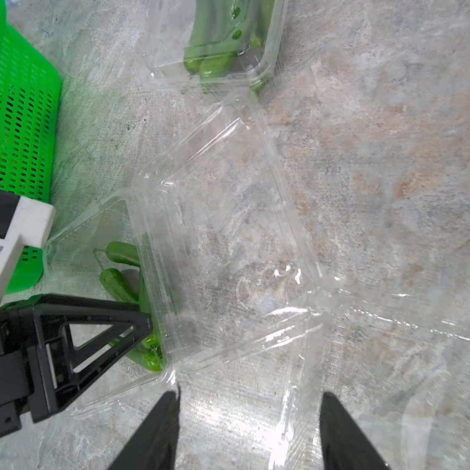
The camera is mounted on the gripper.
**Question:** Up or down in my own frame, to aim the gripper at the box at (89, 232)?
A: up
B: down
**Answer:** B

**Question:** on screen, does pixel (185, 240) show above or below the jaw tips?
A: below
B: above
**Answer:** B

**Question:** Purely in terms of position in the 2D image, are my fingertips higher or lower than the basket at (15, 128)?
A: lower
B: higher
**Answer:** A

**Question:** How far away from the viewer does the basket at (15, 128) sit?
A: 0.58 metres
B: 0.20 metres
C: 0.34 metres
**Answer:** C

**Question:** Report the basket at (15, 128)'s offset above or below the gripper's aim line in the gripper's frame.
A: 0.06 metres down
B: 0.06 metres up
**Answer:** B

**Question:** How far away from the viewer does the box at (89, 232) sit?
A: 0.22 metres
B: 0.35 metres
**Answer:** B

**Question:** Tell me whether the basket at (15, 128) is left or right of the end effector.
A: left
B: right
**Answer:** A

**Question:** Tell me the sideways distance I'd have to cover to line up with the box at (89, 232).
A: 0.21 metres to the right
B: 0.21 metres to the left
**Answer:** B

